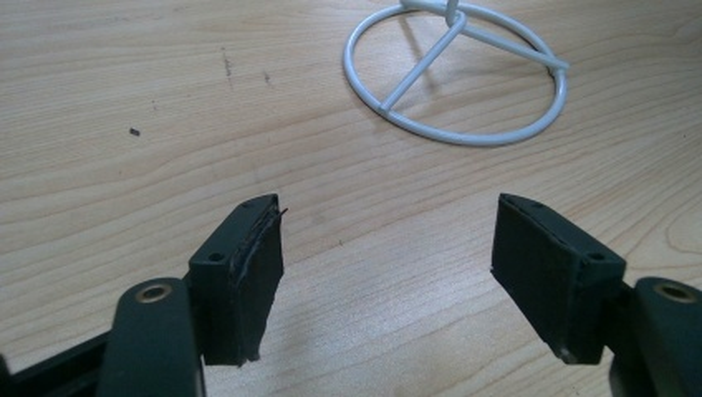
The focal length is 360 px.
How far back from the surface at (95, 232) is the surface at (673, 181) along the optical axis (cm)? Tell me briefly. Roughly 2.9 cm.
The surface at (239, 143) — depth (cm)? Answer in a sentence. It's roughly 18.4 cm from the lens.
Estimate depth: the surface at (283, 35). [cm] Tell me briefly. Roughly 23.7 cm from the viewpoint.
From where the camera sits, does the surface at (552, 159) lie nearer than the surface at (389, 239)? Write 1 for yes and 0 for no. 0
